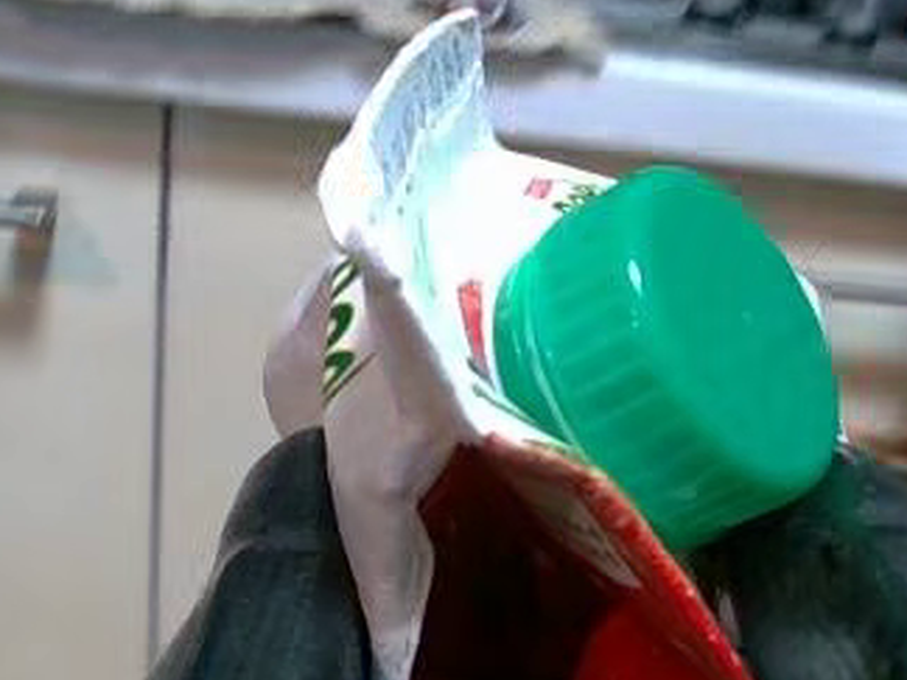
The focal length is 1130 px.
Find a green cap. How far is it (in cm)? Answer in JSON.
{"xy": [656, 334], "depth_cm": 7.0}
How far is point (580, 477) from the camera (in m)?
0.068
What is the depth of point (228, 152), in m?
0.486
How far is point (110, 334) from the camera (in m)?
0.513
